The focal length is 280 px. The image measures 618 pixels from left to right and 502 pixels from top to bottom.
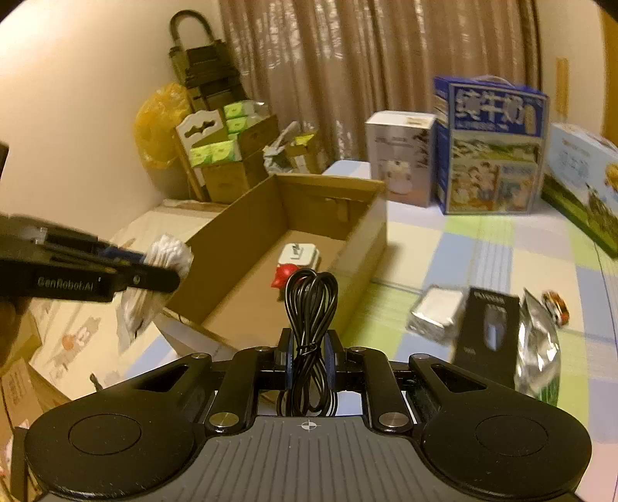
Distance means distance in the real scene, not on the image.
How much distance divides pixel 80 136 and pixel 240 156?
0.933 m

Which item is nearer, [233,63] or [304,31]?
[304,31]

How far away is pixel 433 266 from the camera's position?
45.0 cm

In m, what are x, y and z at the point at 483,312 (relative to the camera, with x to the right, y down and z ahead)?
(0.218, 0.057, 0.312)

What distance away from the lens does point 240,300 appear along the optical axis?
460 millimetres

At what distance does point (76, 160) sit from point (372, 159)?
147.8cm

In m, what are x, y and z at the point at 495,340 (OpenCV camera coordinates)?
(0.217, 0.084, 0.278)

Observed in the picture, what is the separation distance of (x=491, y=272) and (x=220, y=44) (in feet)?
7.037

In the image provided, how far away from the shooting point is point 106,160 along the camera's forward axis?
1230 mm

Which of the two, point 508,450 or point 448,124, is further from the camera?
point 448,124

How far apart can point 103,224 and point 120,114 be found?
0.636 metres

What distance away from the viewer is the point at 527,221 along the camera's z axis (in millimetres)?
492

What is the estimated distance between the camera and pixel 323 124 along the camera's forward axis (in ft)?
5.517

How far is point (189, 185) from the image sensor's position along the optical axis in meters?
1.589

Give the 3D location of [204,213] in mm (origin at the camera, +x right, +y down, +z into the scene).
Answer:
(-514, -267, 1361)

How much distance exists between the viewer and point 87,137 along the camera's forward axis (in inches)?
42.63

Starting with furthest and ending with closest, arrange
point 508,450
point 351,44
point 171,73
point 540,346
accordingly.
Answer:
point 171,73, point 351,44, point 540,346, point 508,450

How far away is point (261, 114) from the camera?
138.2 cm

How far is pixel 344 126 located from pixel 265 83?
634 mm

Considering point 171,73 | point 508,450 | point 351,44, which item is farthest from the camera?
point 171,73

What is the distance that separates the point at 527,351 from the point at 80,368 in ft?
3.780

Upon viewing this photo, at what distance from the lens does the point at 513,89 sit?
34.8 cm
